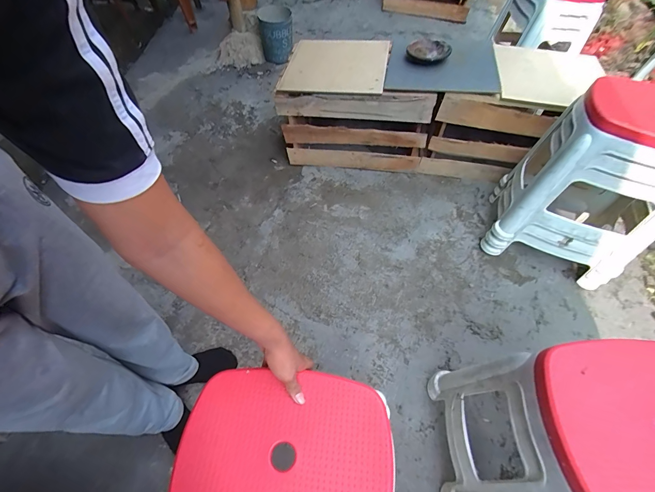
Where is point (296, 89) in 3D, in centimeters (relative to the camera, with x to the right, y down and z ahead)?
(-11.9, -59.7, 119.3)

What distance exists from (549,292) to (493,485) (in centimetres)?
70.0

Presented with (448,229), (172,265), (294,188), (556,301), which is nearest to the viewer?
(172,265)

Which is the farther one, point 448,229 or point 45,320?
point 448,229

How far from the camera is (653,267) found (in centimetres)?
108.2

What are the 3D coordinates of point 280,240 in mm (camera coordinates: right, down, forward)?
(-186, -21, 1235)

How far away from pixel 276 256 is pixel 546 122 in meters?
1.04

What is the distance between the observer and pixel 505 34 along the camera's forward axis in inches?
63.63

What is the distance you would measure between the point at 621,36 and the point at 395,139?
161.4 centimetres

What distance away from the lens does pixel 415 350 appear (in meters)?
0.98

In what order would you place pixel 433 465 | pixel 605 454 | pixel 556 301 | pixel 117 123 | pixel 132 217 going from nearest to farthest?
pixel 117 123 → pixel 132 217 → pixel 605 454 → pixel 433 465 → pixel 556 301

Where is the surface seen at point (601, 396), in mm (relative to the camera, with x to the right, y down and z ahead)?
(406, 222, 465)

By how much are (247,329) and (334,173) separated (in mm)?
1061

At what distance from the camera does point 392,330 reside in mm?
1012

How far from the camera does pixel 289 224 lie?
4.204 ft

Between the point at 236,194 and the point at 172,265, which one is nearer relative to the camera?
the point at 172,265

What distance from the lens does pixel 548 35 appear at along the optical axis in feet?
4.33

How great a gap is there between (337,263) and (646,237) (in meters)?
0.90

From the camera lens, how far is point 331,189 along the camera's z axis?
1348 millimetres

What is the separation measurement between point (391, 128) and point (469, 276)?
2.024 feet

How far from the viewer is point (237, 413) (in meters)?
0.52

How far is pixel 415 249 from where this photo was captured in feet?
3.81

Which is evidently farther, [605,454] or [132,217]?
[605,454]
